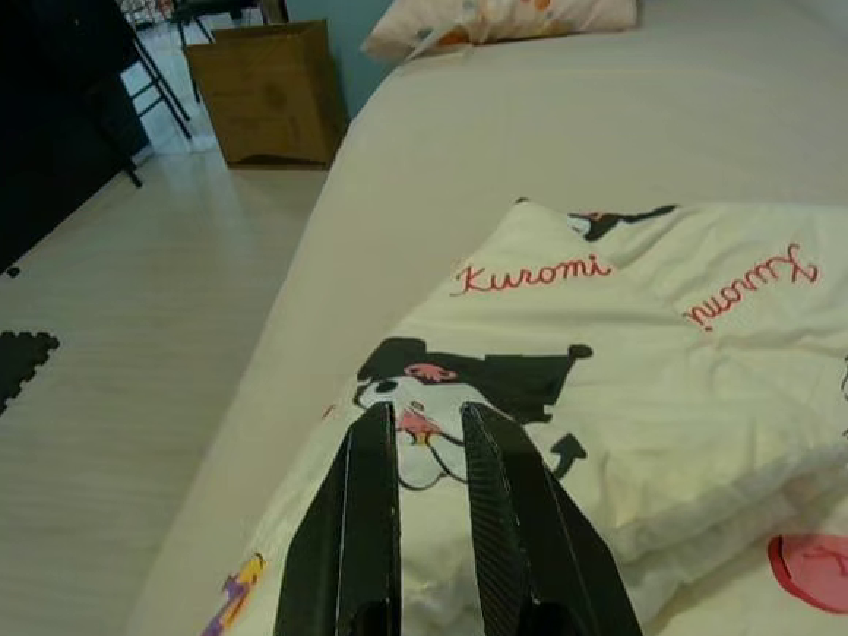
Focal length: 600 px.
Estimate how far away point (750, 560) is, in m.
0.427
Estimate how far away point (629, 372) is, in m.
0.483
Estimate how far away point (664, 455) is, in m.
0.407
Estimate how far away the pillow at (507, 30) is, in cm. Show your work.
Physical span ≈ 56.7 cm
Opposite edges: (373, 30), (617, 30)
Span in pixels = 617 - 373 = 244 px
Distance = focal length × physical span / span in pixels = 600 × 56.7 / 244 = 139.4 cm
